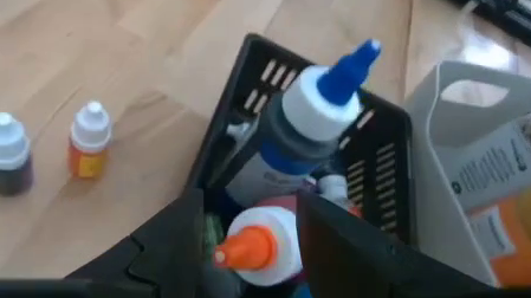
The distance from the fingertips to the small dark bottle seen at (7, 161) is 109 mm.
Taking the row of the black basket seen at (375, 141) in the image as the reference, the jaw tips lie below it.
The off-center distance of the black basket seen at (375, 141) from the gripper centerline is 85 mm right.
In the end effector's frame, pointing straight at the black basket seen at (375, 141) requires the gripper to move down.
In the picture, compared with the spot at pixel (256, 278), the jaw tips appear higher.
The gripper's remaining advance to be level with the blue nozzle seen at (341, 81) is 39 mm.
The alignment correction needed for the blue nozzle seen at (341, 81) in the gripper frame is 32 mm right and 27 mm up.
